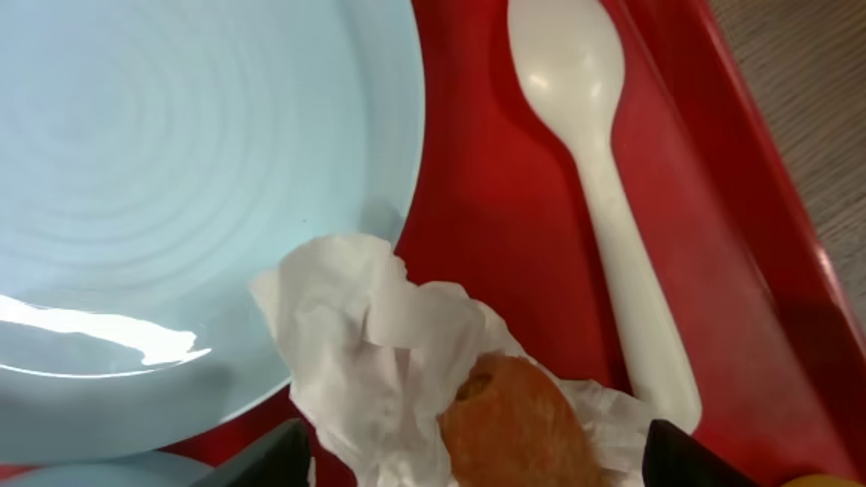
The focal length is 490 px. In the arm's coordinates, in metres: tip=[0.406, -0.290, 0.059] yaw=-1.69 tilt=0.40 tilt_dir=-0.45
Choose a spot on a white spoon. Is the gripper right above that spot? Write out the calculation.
White spoon: at (566, 45)
Where the gripper would land: (462, 394)
Error right in the picture ≈ 0.033 m
Error up in the picture ≈ 0.097 m
Picture right, in the arm's axes = (cos(yaw), sin(yaw)) = (cos(-1.69), sin(-1.69)) = (-0.119, -0.993)
Picture up, in the arm's axes = (-sin(yaw), cos(yaw)) = (0.993, -0.119)
Move = error right × picture right + error up × picture up = 0.033 × (-0.119, -0.993) + 0.097 × (0.993, -0.119) = (0.092, -0.044) m
New position = tip + move = (0.406, -0.290) + (0.092, -0.044) = (0.498, -0.334) m
Distance to move = √(0.092² + (-0.044)²) = 0.102 m
Lined up (within 0.02 m)? 0.102 ≥ 0.02, so no
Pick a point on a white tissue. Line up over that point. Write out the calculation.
White tissue: at (382, 338)
Where the gripper would land: (462, 394)
Error right in the picture ≈ -0.019 m
Error up in the picture ≈ 0.017 m
Picture right, in the arm's axes = (cos(yaw), sin(yaw)) = (cos(-1.69), sin(-1.69)) = (-0.119, -0.993)
Picture up, in the arm's axes = (-sin(yaw), cos(yaw)) = (0.993, -0.119)
Move = error right × picture right + error up × picture up = -0.019 × (-0.119, -0.993) + 0.017 × (0.993, -0.119) = (0.019, 0.017) m
New position = tip + move = (0.406, -0.290) + (0.019, 0.017) = (0.425, -0.273) m
Distance to move = √(0.019² + 0.017²) = 0.025 m
Lined up before the move (within 0.02 m)? 0.025 ≥ 0.02, so no
